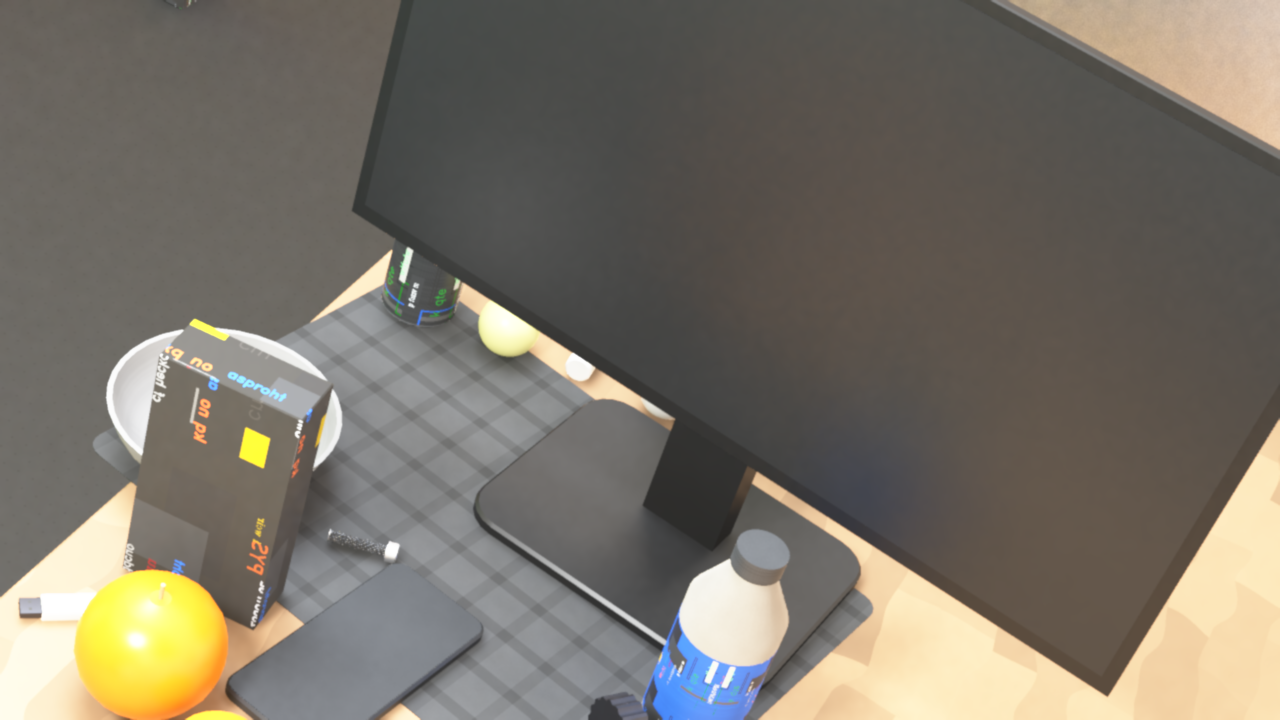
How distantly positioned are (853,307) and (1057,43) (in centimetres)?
20.8

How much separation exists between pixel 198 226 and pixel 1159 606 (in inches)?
81.17

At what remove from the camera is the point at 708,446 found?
133.4 cm

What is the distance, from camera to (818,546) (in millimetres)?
1402

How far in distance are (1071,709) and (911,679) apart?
0.355ft

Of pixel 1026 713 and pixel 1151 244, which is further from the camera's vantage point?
pixel 1026 713

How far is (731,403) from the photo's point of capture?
4.253 feet

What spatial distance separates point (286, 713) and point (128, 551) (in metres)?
0.139

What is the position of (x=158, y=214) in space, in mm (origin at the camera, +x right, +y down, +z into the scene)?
(-676, -204, 3013)

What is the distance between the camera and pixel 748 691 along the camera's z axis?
1.205 m

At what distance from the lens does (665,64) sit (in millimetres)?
1215

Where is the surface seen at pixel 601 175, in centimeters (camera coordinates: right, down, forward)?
(-2.3, -10.9, 127.4)

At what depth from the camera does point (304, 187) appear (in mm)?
3153

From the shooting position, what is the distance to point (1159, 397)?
1.138m

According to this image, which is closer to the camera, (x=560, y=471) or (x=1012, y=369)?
(x=1012, y=369)

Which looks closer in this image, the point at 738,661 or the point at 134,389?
the point at 738,661

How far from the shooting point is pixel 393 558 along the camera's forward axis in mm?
1293
